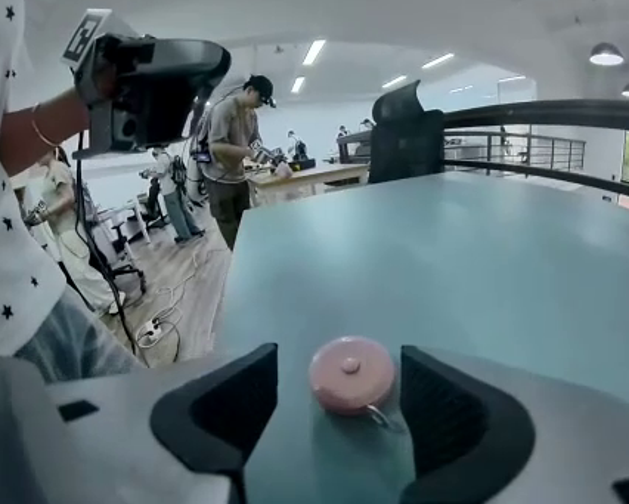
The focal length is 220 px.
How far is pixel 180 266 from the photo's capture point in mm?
2229

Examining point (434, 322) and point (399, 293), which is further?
point (399, 293)

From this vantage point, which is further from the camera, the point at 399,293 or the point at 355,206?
the point at 355,206

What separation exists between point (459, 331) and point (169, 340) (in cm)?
159.0

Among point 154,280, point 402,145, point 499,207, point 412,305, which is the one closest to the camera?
point 412,305

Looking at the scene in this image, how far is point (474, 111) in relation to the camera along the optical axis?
648mm

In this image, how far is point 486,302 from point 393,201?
0.363 m

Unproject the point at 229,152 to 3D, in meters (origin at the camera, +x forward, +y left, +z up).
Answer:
(1.416, 0.594, 0.665)

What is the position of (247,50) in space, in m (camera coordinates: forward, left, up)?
(3.410, 1.455, 3.906)

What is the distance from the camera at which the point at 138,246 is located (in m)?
3.137

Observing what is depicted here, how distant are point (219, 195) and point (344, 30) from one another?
2.257m

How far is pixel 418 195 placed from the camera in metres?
0.509

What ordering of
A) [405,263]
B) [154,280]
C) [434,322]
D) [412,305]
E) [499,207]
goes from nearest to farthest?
1. [434,322]
2. [412,305]
3. [405,263]
4. [499,207]
5. [154,280]

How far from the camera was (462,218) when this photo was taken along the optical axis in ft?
1.109

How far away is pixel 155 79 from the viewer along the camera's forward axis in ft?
0.483

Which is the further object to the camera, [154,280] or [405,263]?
[154,280]

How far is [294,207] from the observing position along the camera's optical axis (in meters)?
0.575

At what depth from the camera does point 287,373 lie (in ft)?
0.495

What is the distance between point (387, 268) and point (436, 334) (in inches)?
4.26

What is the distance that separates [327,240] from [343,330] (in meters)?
0.191

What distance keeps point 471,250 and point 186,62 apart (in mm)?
361

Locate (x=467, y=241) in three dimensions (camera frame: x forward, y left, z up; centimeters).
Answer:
(26.4, -20.9, 1.2)

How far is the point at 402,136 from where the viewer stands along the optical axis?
87.7 centimetres
